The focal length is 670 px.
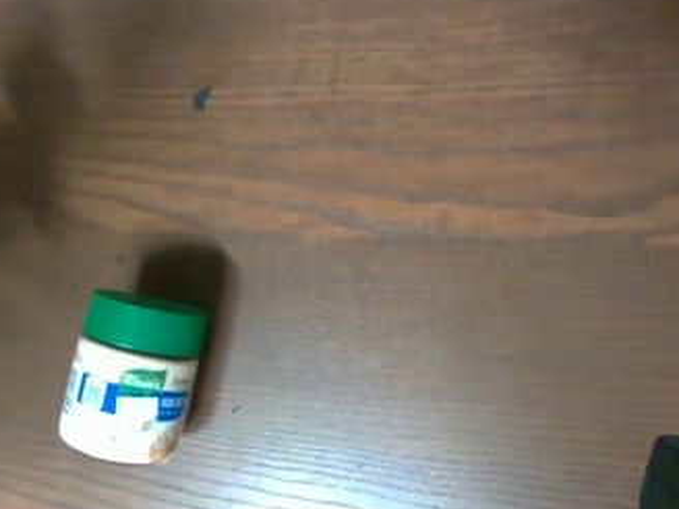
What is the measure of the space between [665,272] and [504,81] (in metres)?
0.130

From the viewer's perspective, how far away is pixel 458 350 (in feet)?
1.215

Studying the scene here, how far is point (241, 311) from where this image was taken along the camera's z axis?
1.304 feet

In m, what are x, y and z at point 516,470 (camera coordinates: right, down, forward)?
(0.092, 0.114, 0.360)

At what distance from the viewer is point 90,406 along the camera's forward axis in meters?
0.340

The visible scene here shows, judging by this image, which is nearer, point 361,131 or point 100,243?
point 361,131

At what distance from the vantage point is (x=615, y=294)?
1.169 feet

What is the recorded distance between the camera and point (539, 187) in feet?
1.207

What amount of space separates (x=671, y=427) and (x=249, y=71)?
30.3cm

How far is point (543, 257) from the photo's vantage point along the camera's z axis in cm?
36.5

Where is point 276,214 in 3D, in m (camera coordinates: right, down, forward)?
(-0.038, -0.024, 0.397)

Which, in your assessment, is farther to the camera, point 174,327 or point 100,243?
point 100,243

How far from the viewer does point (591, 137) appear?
1.196 feet

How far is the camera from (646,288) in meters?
0.353

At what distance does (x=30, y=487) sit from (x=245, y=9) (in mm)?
334

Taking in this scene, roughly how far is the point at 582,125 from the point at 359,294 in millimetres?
150

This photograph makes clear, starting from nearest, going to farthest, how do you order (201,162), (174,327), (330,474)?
(174,327) < (330,474) < (201,162)

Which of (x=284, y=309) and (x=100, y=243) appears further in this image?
(x=100, y=243)

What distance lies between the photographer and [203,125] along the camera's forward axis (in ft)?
1.350

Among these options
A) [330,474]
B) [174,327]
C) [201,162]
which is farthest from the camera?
[201,162]

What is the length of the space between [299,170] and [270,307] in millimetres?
82

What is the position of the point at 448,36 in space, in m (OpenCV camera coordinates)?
(0.061, -0.123, 0.384)

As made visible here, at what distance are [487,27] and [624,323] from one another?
0.176 metres
